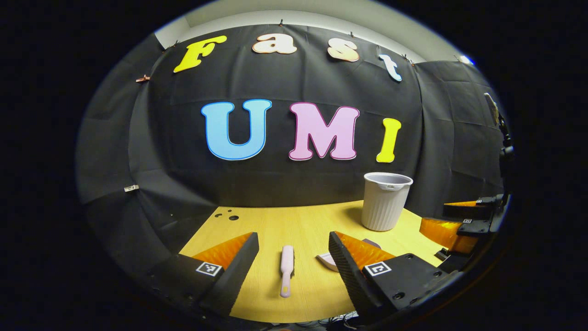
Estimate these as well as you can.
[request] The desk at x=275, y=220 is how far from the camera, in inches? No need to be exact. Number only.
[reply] 27
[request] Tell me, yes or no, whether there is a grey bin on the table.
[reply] Yes, there is one.
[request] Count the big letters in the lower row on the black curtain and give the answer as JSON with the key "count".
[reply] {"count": 3}
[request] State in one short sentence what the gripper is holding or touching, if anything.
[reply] The gripper is open and isn't holding anything.
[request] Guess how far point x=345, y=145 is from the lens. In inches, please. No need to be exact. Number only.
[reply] 28
